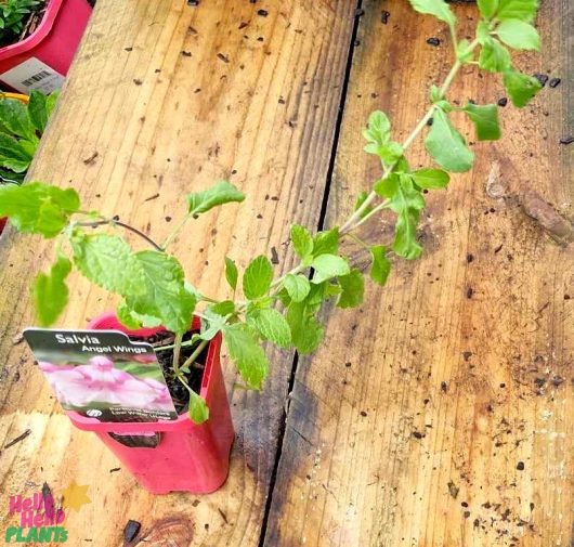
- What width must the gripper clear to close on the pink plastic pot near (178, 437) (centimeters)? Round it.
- 6 centimeters
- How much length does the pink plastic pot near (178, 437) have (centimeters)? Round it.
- 11 centimeters
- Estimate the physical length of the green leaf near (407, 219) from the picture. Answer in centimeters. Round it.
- 4 centimeters
